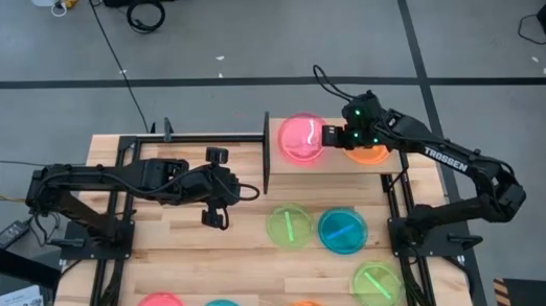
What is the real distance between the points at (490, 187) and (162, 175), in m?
0.641
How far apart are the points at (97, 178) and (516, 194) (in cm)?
82.3
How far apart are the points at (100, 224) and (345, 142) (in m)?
0.686
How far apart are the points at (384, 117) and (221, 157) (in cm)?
39.3
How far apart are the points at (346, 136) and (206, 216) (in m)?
0.424
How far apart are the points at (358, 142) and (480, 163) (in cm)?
27.6
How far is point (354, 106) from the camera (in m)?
0.785
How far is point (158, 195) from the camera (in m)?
0.618
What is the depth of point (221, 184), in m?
0.635
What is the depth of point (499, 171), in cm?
67.8
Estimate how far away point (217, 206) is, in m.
0.763
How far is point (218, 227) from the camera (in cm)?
75.8
